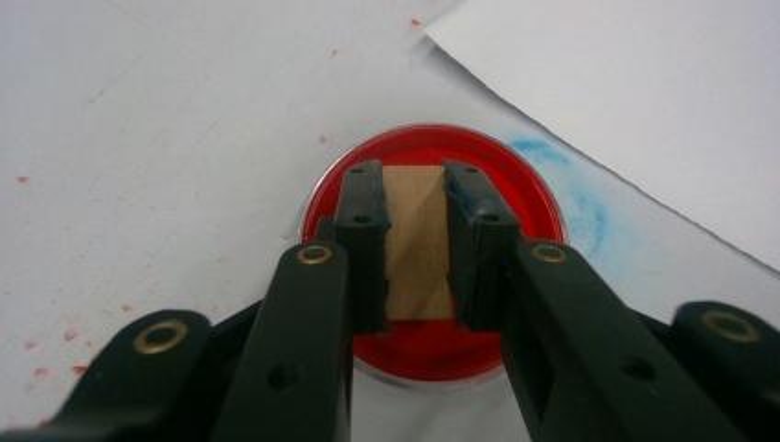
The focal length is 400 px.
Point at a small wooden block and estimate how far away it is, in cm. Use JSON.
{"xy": [416, 242], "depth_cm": 9.8}
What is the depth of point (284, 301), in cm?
6.4
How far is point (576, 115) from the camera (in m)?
0.139
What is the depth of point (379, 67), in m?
0.148
